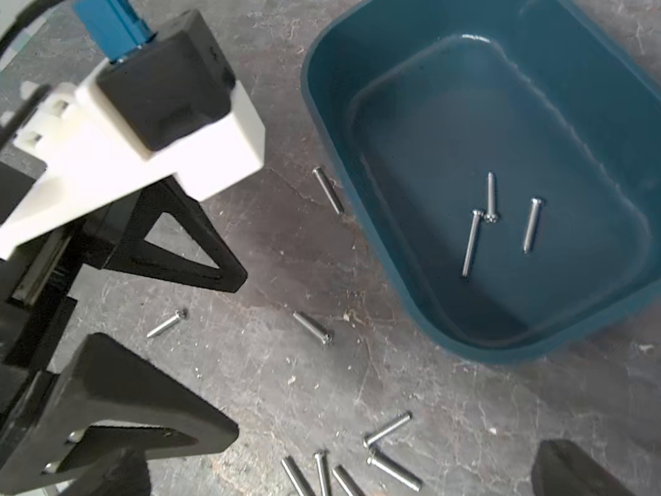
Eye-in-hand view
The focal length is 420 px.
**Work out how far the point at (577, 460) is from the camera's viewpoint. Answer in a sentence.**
The camera is separated from the point at (577, 460) by 8.4 centimeters.

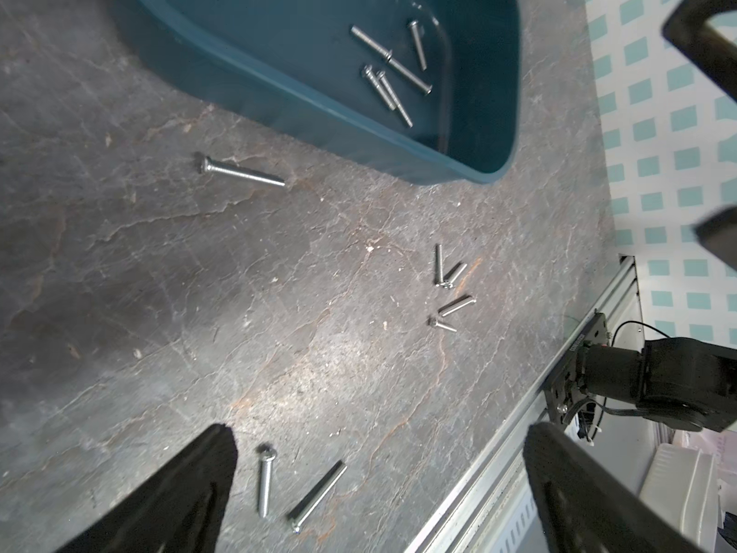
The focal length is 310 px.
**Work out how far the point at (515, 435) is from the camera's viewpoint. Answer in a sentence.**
The camera is separated from the point at (515, 435) by 33.5 centimeters.

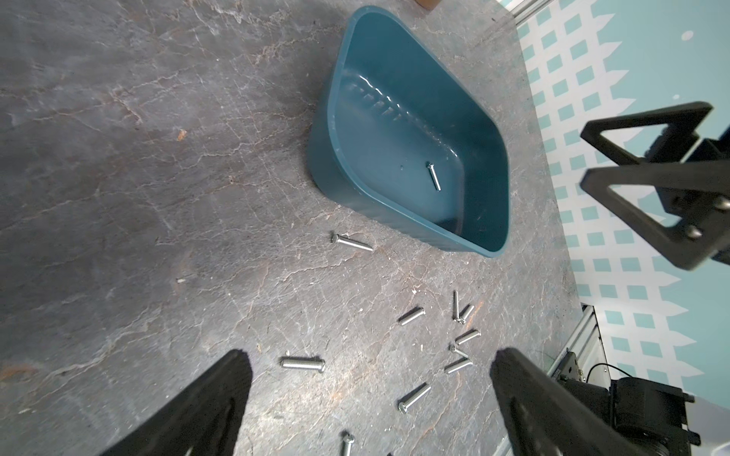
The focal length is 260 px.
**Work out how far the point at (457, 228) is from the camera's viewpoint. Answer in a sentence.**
The camera is separated from the point at (457, 228) by 33.1 centimeters.

